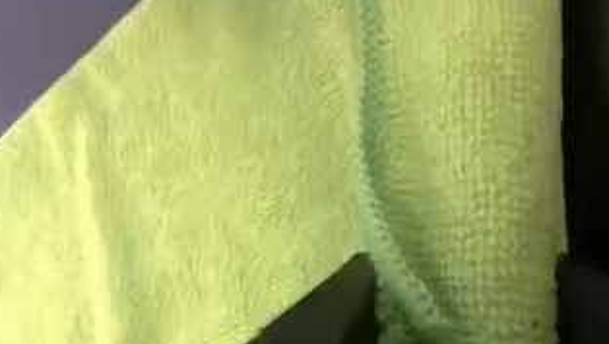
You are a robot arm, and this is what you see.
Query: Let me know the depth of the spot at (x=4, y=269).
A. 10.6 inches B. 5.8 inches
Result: A.
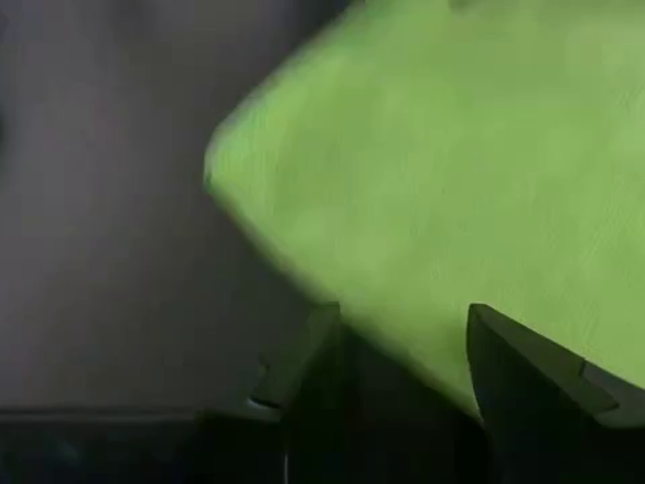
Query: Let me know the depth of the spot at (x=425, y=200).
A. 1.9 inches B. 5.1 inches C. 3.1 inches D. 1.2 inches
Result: B.
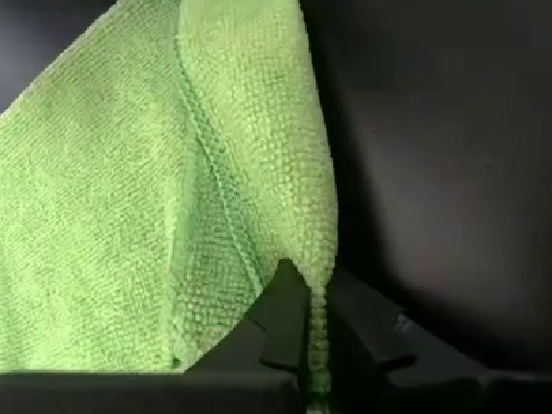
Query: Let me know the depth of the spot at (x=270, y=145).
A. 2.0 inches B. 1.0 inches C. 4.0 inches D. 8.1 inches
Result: C.
